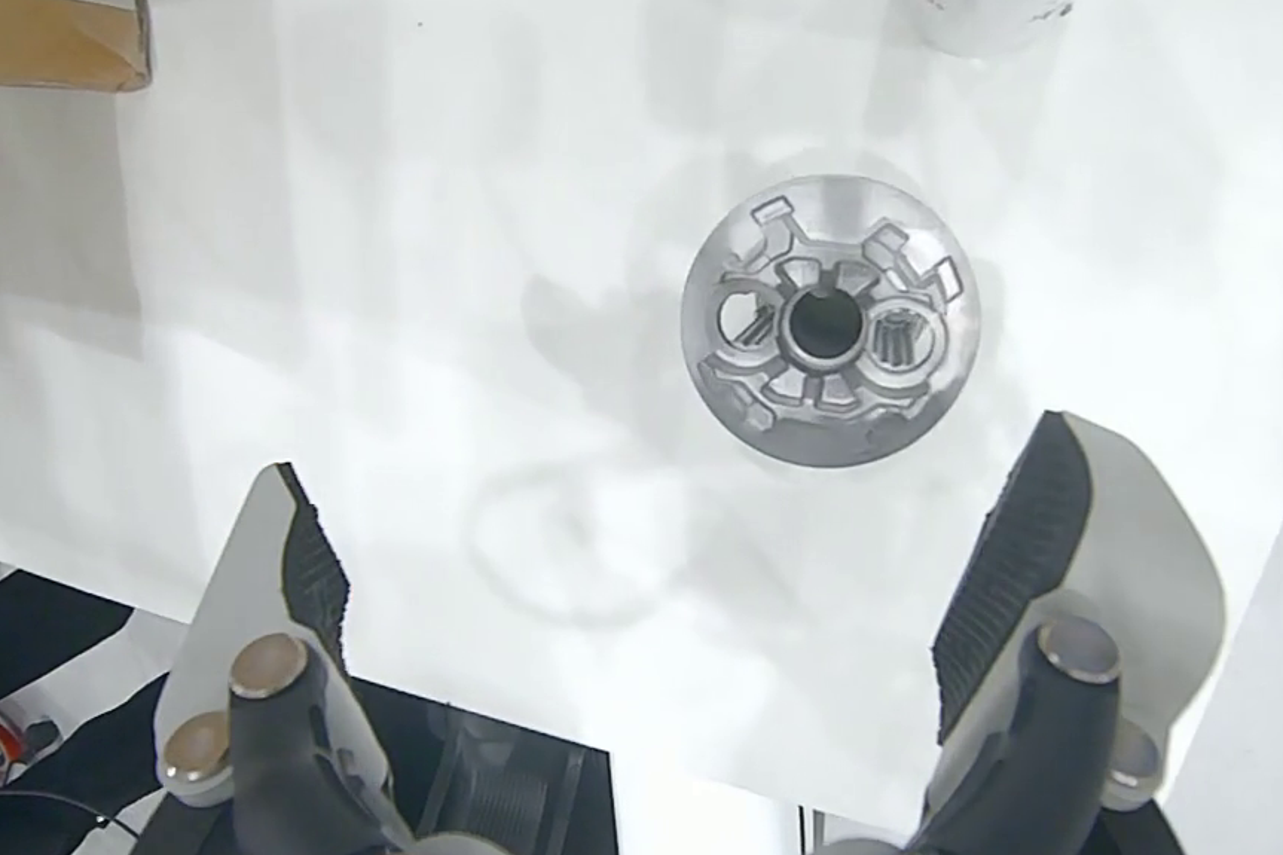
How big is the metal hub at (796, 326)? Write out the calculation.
Actual size: about 5.7 cm
Edge pixels: (684, 344), (975, 299)
Size in pixels = sqrt((975 - 684)^2 + (344 - 299)^2) = 294 px
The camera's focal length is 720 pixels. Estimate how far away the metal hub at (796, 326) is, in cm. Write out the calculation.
Distance = focal length * actual size / size in pixels = 720 * 5.7 / 294 = 14.0 cm
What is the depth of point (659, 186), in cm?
19.9
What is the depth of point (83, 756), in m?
0.91
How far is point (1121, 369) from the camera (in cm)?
17.8
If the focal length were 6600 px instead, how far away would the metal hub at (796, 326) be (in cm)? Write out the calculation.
Distance = focal length * actual size / size in pixels = 6600 * 5.7 / 294 = 128.0 cm
